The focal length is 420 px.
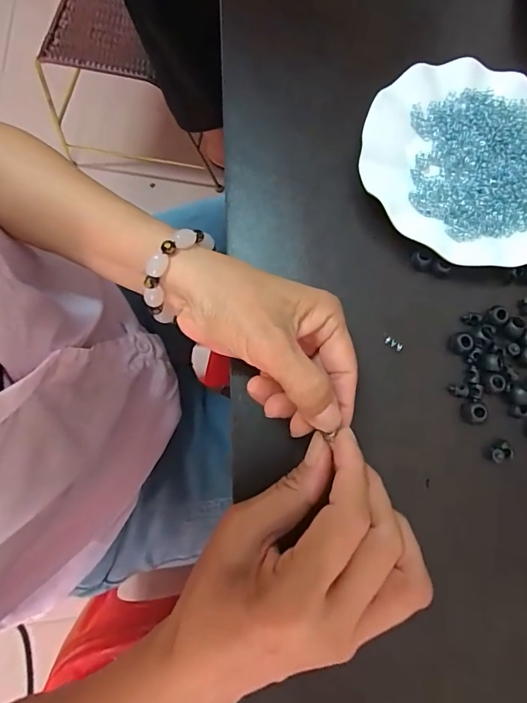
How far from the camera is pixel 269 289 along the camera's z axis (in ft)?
0.761

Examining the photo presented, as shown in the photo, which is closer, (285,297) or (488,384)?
(285,297)

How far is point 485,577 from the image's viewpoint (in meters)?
0.285

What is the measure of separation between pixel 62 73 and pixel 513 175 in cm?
87.0

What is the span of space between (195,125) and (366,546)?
794mm

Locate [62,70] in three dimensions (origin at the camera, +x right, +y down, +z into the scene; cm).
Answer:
(-37.7, -54.8, 78.9)

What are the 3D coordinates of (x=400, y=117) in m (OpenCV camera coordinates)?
(0.114, -0.196, 0.303)

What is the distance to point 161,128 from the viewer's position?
3.193 ft

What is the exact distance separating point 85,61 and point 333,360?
838mm

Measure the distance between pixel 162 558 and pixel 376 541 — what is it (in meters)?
0.308

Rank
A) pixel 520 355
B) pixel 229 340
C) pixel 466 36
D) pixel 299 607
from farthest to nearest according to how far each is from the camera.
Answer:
pixel 466 36
pixel 520 355
pixel 229 340
pixel 299 607

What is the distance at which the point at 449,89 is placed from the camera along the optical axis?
29.8 cm

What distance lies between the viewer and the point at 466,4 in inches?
14.46

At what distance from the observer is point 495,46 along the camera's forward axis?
392mm

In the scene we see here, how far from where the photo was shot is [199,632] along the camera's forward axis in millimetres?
222

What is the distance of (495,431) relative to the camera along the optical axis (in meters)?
0.300

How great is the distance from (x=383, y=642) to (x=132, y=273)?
350 mm

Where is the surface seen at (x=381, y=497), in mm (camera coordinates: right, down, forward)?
(61, 68, 219)

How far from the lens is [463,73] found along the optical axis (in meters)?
0.294

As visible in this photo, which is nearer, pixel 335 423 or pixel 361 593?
pixel 361 593

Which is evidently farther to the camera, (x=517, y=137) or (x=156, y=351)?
(x=156, y=351)

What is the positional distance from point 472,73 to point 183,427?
435mm

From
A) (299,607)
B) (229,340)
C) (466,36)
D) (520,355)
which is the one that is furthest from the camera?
(466,36)
